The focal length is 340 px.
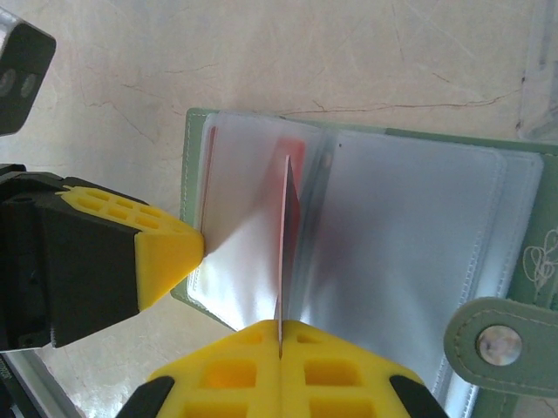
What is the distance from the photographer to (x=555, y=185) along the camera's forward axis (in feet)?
0.32

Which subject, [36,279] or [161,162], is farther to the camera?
[161,162]

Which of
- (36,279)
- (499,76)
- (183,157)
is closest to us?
(499,76)

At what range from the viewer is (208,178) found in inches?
6.49

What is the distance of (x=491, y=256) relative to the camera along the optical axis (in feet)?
0.33

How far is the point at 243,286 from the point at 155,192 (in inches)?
3.65

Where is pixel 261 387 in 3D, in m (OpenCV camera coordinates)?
(-0.002, 0.031, 0.060)

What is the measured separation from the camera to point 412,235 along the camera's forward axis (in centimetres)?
11.3

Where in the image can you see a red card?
(285, 210)

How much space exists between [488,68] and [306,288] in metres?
0.10

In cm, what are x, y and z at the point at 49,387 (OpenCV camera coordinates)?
(-19.7, 15.5, 29.6)

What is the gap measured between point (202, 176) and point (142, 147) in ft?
0.23

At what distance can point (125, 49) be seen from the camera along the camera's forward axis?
0.22m

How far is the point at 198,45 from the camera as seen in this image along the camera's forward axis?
7.28 inches

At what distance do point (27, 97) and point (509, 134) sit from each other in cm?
18.2

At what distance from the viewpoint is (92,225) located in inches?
4.97

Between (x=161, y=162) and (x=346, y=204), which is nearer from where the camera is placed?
(x=346, y=204)

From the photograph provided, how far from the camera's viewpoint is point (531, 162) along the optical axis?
0.335ft
